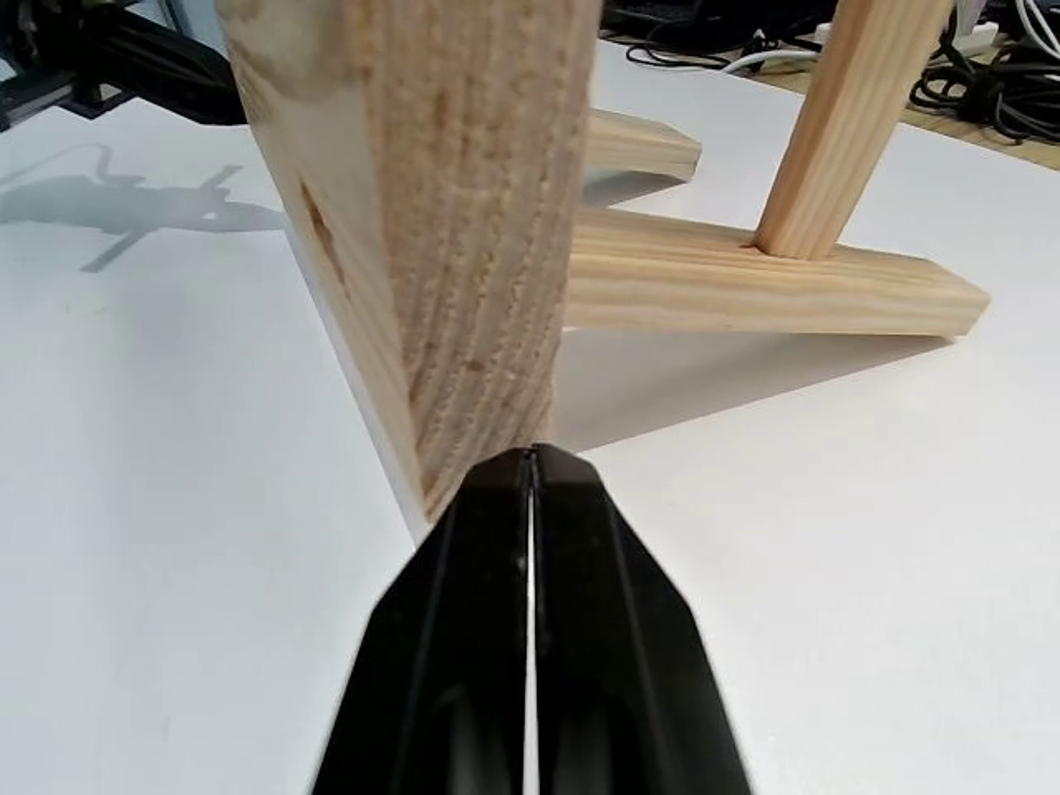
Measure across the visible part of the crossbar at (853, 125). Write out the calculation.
True size ≈ 2.6 cm
Edge pixels: (803, 103), (888, 140)
Apparent size = √((888 − 803)² + (140 − 103)²) = 93 px
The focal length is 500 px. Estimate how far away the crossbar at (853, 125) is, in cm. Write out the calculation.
Distance = focal length × true size / apparent size = 500 × 2.6 / 93 = 14.0 cm
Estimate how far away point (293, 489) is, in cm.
16.6
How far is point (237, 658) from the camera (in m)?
0.131
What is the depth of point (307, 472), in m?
0.170
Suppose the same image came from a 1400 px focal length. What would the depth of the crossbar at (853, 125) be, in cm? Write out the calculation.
Distance = focal length × true size / apparent size = 1400 × 2.6 / 93 = 39.1 cm
